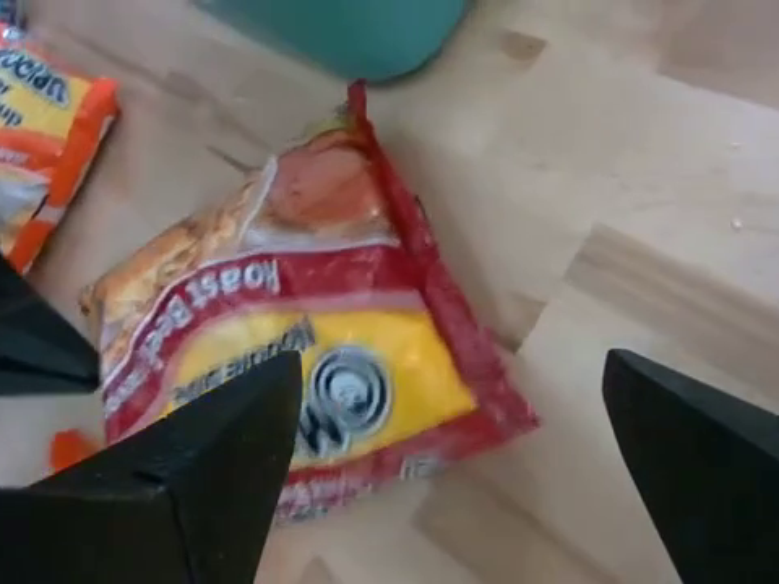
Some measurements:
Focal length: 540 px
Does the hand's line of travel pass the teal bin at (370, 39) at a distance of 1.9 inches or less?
no
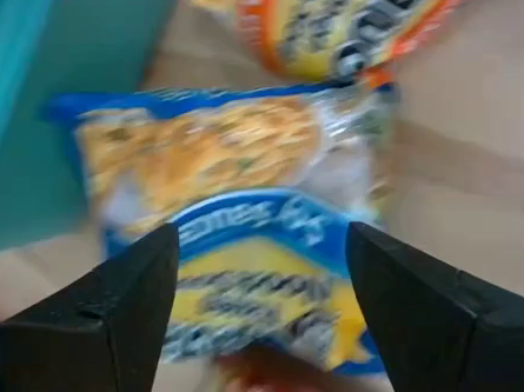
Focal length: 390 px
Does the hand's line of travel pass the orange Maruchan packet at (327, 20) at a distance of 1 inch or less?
no
